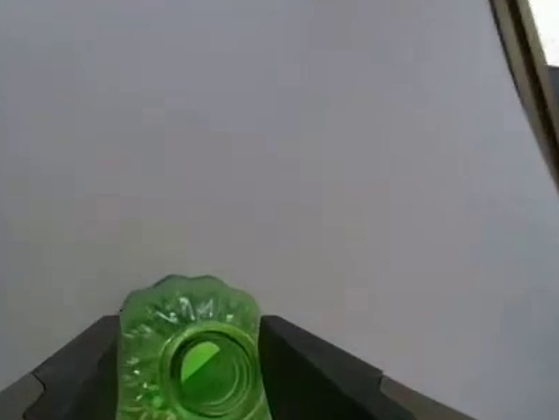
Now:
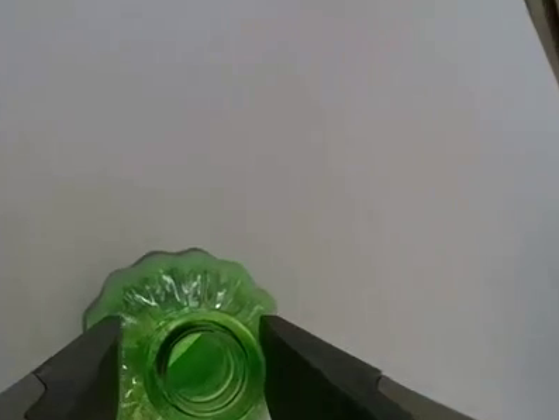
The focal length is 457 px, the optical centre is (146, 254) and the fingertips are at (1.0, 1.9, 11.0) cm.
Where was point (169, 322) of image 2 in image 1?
[181, 331]
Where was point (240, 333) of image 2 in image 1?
[246, 339]
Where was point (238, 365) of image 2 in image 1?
[243, 371]
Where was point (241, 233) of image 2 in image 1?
[250, 265]
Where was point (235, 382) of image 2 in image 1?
[241, 386]
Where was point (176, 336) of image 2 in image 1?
[188, 343]
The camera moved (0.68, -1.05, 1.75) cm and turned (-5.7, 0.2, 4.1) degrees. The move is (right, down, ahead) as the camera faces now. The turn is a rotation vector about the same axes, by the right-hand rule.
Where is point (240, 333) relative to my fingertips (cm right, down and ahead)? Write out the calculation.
Match in image 1: (246, 339)
Lens distortion: small
With the camera's turn undone = (246, 339) rotated by (5.7, -0.2, -4.1) degrees = (247, 285)
Parallax in y = 285 - 333 = -48 px
Pixels from centre = 285 - 254 = 31 px
Depth = (focal length * move down - pixels from centre * move ahead) / parallax = (457 * (-1.05) - 31 * 1.75) / (-48) = (-479.85 - 54.25) / (-48) = -534.1 / (-48) = 11.1 cm
Right of the camera = (x - centre x) * depth / focal length = (240 - 146) * 11.1 / 457 = 2.3 cm
Down from the camera = (y - centre y) * depth / focal length = (333 - 254) * 11.1 / 457 = 1.9 cm
From the fingertips = (right, down, depth) - fingertips = (2.3, 1.9, 11.1) - (1.0, 1.9, 11.0) = (1.3, 0.0, 0.1) cm
Between the fingers? yes
